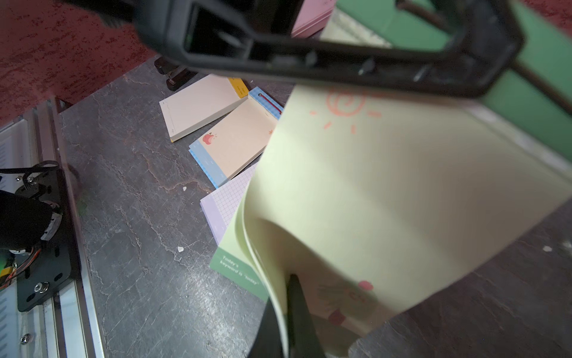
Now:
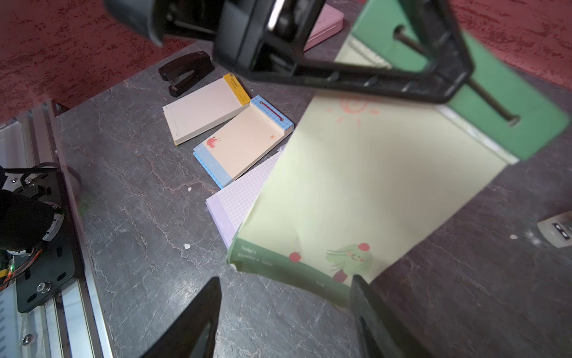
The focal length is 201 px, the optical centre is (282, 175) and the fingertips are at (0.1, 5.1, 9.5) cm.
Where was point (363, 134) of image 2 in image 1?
[361, 144]
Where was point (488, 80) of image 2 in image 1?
[547, 61]
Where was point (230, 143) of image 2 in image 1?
[226, 140]
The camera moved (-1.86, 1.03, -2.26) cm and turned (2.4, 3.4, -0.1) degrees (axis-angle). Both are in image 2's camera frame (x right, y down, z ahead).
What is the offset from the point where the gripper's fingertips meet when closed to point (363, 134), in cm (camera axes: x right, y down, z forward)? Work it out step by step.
Match in image 1: (361, 144)
Lens distortion: small
Without the rotation = (361, 144) rotated by (-2.4, -3.4, 0.1) degrees = (347, 153)
Parallax in y = 153 - 134 = 19 px
Pixels from centre = 153 - 175 = -22 px
Depth = (focal length * move down - pixels from centre * move ahead) / parallax = (201 * 1.03 - (-22) * (-2.26)) / 19 = (207.03 - 49.72) / 19 = 157.31 / 19 = 8.3 cm
Right of the camera = (x - centre x) * depth / focal length = (363 - 282) * 8.3 / 201 = 3.3 cm
Down from the camera = (y - centre y) * depth / focal length = (134 - 175) * 8.3 / 201 = -1.7 cm
Offset = (right, down, depth) - fingertips = (3.3, -1.7, 8.3) - (0.1, 5.1, 9.5) = (3.2, -6.8, -1.2) cm
Is that point where the fingertips would close? no
